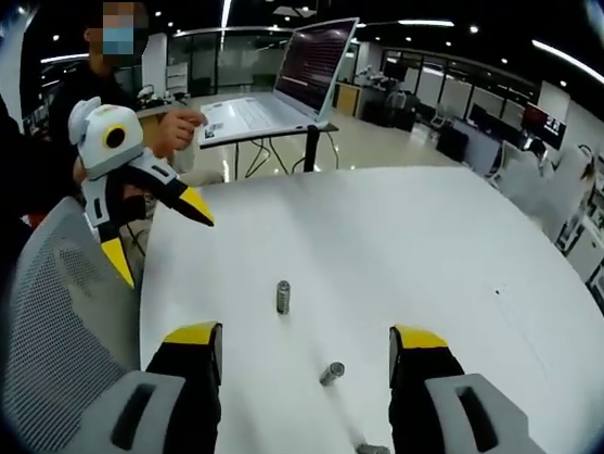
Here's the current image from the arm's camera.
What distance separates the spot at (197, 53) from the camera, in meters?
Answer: 4.125 m.
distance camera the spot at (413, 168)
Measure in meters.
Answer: 0.710 m.
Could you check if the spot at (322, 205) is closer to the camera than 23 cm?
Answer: Nope.
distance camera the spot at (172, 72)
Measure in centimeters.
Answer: 420.1 cm.
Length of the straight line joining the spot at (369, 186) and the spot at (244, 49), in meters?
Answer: 5.939 m.
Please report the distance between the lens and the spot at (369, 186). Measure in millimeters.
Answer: 568 mm.
